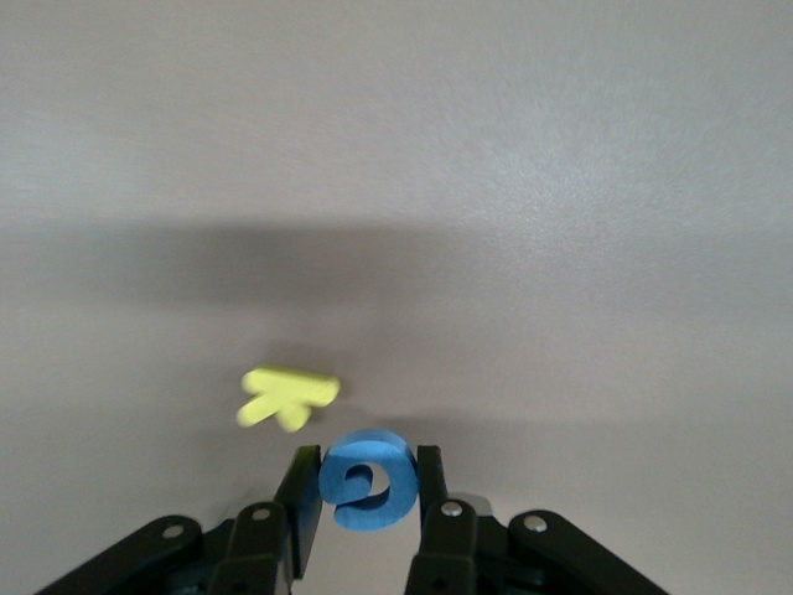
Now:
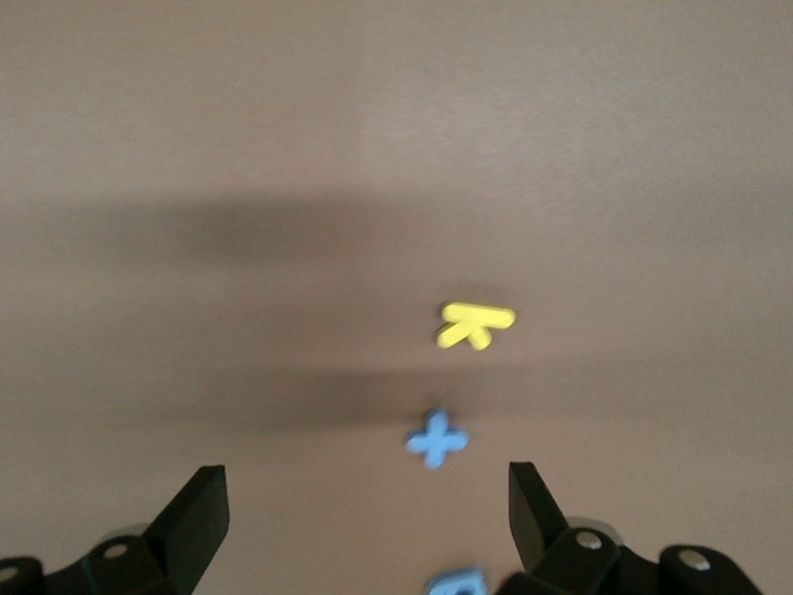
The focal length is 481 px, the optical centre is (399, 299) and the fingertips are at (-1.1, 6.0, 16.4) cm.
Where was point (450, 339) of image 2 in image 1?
[253, 415]
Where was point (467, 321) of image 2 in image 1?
[275, 394]
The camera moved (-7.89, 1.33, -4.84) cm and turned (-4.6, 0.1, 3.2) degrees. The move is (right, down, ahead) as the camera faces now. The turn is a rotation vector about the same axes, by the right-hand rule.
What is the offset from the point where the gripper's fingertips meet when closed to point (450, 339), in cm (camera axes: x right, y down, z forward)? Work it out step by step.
Match in image 1: (253, 415)
Lens distortion: small
Corrected for the turn = (253, 415) rotated by (4.6, -0.1, -3.2) degrees = (260, 383)
Parallax in x = 260 - 450 = -190 px
Pixels from centre = 260 - 399 = -139 px
Depth = (focal length * move right - pixels from centre * move ahead) / parallax = (481 * (-7.89) - (-139) * (-4.84)) / (-190) = (-3795.09 - 672.76) / (-190) = -4467.85 / (-190) = 23.5 cm
Right of the camera = (x - centre x) * depth / focal length = (450 - 399) * 23.5 / 481 = 2.5 cm
Down from the camera = (y - centre y) * depth / focal length = (339 - 299) * 23.5 / 481 = 2.0 cm
Offset = (right, down, depth) - fingertips = (2.5, 2.0, 23.5) - (-1.1, 6.0, 16.4) = (3.6, -4.0, 7.1) cm
If I closed now, would that point be between the fingertips? no
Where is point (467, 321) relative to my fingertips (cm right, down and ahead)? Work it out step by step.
Match in image 1: (275, 394)
Lens distortion: small
Corrected for the turn = (275, 394) rotated by (4.6, -0.1, -3.2) degrees = (280, 361)
Parallax in x = 280 - 467 = -187 px
Pixels from centre = 280 - 399 = -119 px
Depth = (focal length * move right - pixels from centre * move ahead) / parallax = (481 * (-7.89) - (-119) * (-4.84)) / (-187) = (-3795.09 - 575.96) / (-187) = -4371.05 / (-187) = 23.4 cm
Right of the camera = (x - centre x) * depth / focal length = (467 - 399) * 23.4 / 481 = 3.3 cm
Down from the camera = (y - centre y) * depth / focal length = (321 - 299) * 23.4 / 481 = 1.1 cm
Offset = (right, down, depth) - fingertips = (3.3, 1.1, 23.4) - (-1.1, 6.0, 16.4) = (4.4, -4.9, 7.0) cm
If I closed now, would that point be between the fingertips? no
